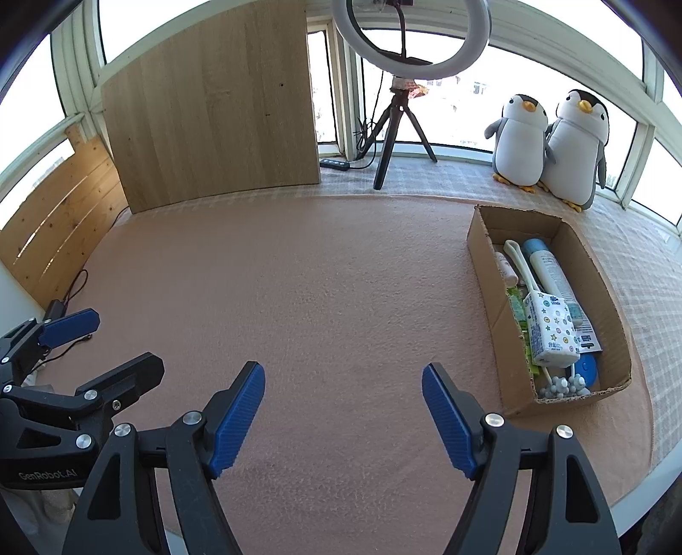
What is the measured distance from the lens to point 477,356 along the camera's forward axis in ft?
0.822

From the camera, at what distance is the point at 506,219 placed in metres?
0.310

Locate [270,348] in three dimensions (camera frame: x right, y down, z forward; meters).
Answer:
(-0.079, 0.057, 0.279)

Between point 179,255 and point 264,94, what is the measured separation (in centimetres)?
33.0

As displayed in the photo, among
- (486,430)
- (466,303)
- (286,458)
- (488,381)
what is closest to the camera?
(486,430)

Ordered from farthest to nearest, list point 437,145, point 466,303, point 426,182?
point 437,145 > point 426,182 > point 466,303

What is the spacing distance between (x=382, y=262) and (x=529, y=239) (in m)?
0.223

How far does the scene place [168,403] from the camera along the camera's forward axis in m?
0.241

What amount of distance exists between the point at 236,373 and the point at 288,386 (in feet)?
0.207

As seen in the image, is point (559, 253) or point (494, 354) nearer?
point (494, 354)

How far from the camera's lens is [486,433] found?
2.53 inches

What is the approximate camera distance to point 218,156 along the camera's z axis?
1.461 feet

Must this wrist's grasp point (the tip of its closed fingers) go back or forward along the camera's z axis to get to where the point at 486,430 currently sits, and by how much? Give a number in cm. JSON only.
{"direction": "back", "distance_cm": 6.4}

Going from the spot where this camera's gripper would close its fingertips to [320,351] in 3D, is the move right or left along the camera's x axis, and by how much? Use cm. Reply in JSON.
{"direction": "left", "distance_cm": 2.4}

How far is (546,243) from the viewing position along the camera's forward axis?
12.65 inches

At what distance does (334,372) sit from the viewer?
25.7 cm

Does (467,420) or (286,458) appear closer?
(467,420)

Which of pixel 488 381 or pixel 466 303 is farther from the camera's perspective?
pixel 466 303

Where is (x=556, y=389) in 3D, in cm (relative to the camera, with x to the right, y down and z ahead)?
(19.5, 8.4, 17.0)

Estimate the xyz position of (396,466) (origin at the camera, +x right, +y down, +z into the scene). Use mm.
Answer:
(48, 150, 196)

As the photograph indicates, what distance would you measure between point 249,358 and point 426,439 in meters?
0.202

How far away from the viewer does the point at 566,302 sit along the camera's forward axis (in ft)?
0.742

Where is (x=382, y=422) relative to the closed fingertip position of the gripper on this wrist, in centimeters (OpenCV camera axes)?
(3.7, 8.0, 9.3)

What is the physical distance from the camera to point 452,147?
20.63 inches

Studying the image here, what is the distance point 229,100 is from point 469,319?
0.544m

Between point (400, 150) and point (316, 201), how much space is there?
0.855 feet

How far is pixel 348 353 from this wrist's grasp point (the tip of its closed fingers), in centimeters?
14.1
